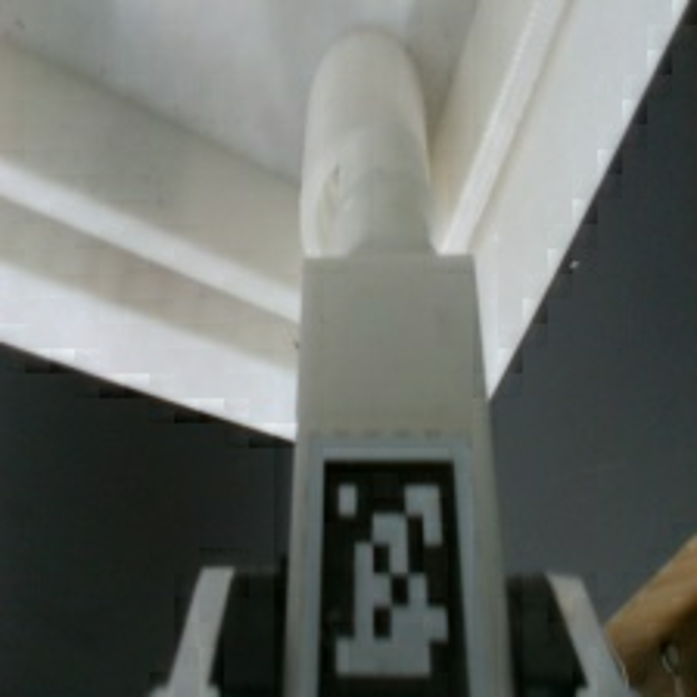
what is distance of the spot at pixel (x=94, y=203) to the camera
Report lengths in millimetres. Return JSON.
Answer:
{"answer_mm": 125}
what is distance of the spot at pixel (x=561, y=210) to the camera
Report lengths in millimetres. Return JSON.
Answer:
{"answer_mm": 117}
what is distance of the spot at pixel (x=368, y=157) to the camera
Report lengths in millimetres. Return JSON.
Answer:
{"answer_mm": 93}
